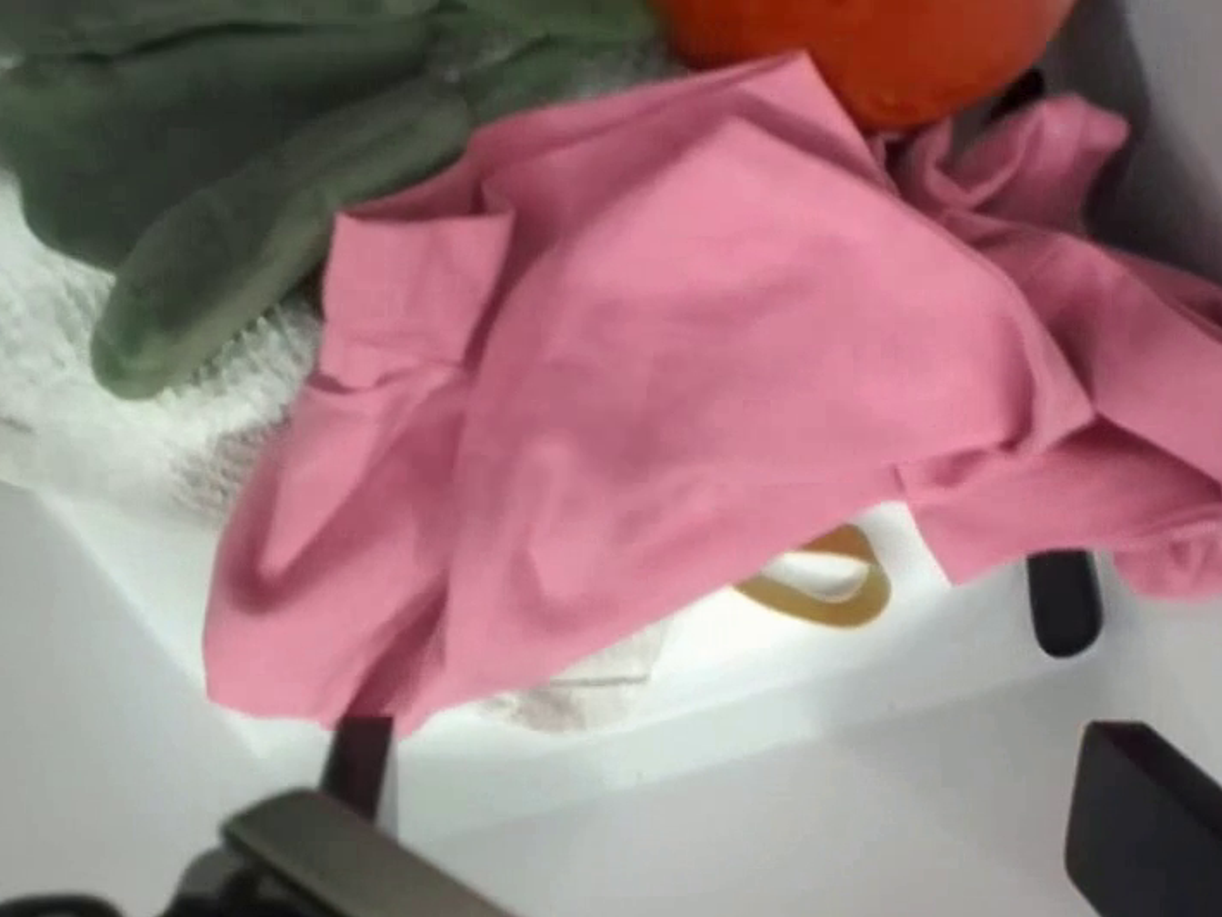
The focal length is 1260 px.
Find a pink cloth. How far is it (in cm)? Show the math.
Pixel: (666, 388)
Edges: (264, 452), (1221, 288)
Span in pixels = √((1221 − 264)² + (452 − 288)²) = 971 px
True span ≈ 17.8 cm
Depth = focal length × true span ÷ span in pixels = 1260 × 17.8 ÷ 971 = 23.1 cm
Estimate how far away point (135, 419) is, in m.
0.253
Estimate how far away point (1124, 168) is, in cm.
26.7
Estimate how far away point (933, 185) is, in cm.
22.2
